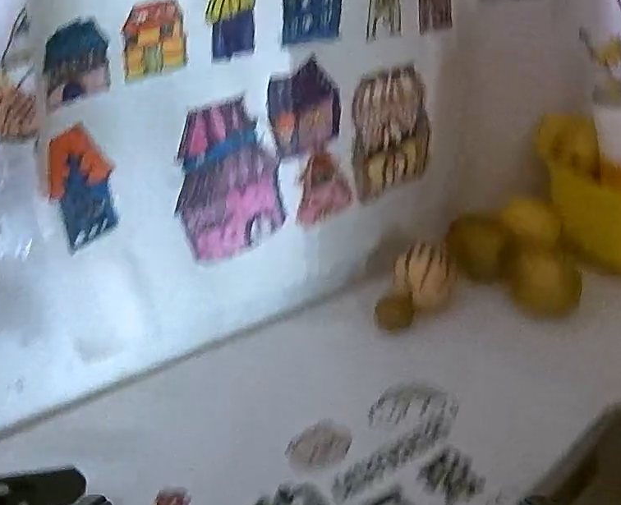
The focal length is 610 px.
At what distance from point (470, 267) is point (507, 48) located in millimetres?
206

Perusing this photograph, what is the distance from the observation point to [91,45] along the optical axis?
335 millimetres

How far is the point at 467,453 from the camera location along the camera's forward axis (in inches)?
14.04

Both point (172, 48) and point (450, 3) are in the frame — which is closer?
point (172, 48)

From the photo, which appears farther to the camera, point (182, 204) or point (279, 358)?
point (279, 358)

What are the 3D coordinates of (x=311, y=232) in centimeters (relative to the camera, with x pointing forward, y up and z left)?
(47.0, 1.5, -0.1)

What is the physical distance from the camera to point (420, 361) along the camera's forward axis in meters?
0.437

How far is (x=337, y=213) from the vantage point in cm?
47.6

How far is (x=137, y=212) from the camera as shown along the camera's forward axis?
400 mm

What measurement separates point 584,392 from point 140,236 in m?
0.325

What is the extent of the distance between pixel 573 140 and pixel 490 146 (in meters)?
0.082

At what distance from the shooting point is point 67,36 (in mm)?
324

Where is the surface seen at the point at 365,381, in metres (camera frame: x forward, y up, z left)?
(0.426, -0.091, -0.039)

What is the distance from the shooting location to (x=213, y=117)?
40.0 cm

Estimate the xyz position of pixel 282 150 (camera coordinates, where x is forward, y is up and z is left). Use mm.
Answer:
(433, 73, 19)

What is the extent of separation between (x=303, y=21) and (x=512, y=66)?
22.8 centimetres

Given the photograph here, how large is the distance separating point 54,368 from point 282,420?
16.9 cm

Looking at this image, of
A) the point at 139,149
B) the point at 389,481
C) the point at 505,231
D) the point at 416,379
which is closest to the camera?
the point at 389,481

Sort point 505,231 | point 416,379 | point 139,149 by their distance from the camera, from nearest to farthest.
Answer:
point 139,149, point 416,379, point 505,231

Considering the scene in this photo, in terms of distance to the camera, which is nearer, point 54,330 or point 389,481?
point 389,481

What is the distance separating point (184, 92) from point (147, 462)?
0.790 ft

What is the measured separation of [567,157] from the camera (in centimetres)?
54.3

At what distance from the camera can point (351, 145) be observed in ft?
1.522
